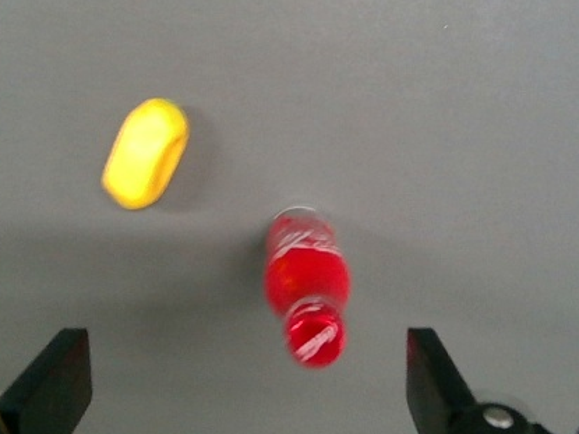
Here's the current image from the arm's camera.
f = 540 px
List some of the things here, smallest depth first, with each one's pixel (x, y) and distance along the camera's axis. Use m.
red bottle: [307, 285], 0.271 m
yellow soap bar: [149, 144], 0.366 m

